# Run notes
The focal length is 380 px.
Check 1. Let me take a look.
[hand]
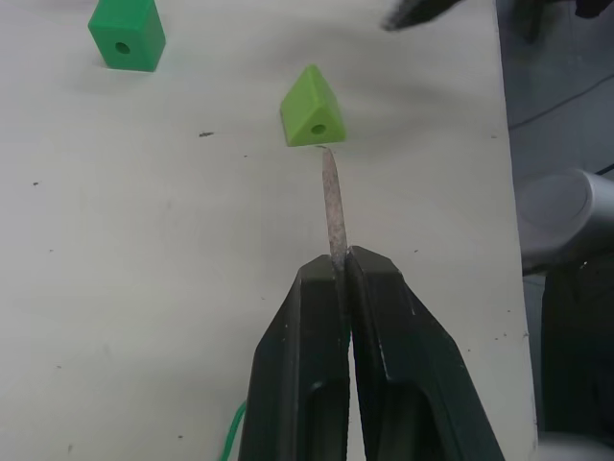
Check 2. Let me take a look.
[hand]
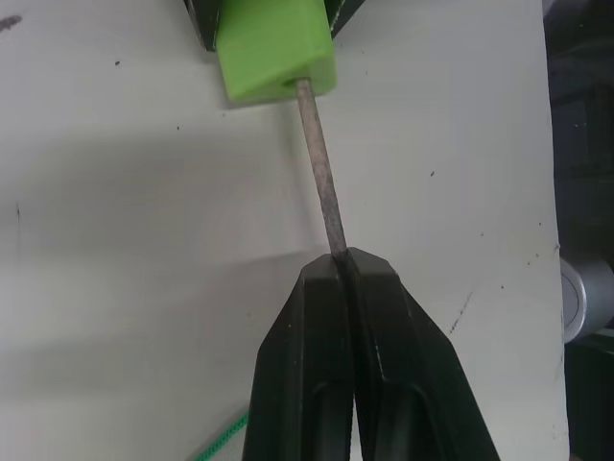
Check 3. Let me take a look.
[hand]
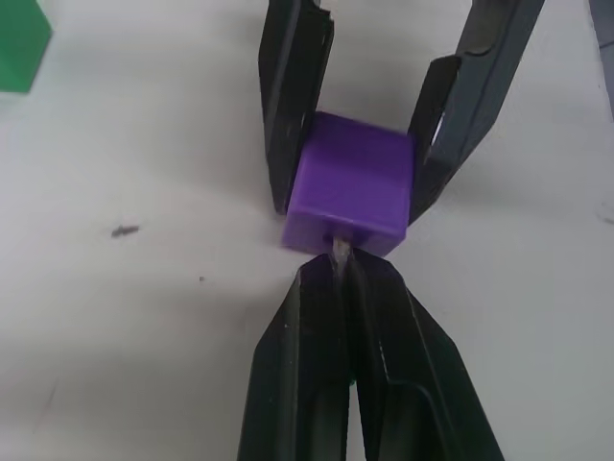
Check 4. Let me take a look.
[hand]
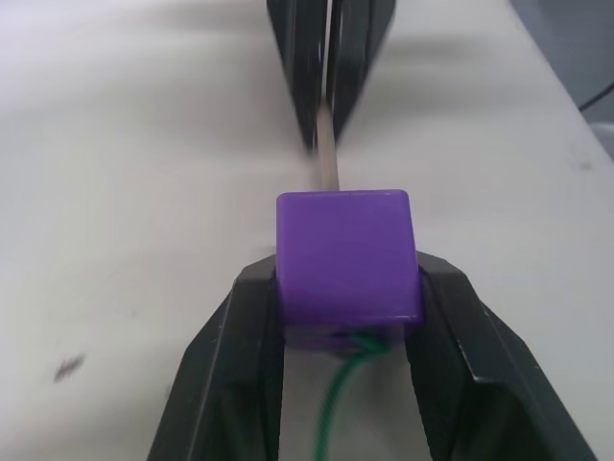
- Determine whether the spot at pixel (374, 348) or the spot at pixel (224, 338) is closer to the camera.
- the spot at pixel (224, 338)
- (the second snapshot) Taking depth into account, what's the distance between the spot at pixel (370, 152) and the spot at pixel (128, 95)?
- 2.8 inches
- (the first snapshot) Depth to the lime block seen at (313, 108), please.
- 7.0 inches
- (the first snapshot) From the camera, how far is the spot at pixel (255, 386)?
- 2.4 inches
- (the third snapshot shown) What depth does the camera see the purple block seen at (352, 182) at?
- 3.7 inches
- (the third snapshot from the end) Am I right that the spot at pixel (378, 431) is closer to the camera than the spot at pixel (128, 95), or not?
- yes
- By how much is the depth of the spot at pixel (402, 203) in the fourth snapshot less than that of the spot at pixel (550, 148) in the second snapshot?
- 2.2 inches
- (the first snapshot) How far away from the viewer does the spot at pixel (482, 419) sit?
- 2.2 inches
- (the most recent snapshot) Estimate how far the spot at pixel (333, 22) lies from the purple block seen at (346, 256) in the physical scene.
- 2.5 inches
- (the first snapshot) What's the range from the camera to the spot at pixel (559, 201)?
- 12.8 inches
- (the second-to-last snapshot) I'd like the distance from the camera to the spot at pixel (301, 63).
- 3.4 inches
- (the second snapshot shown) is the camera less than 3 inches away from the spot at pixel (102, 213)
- no
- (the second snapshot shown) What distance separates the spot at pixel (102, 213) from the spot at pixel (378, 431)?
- 3.4 inches
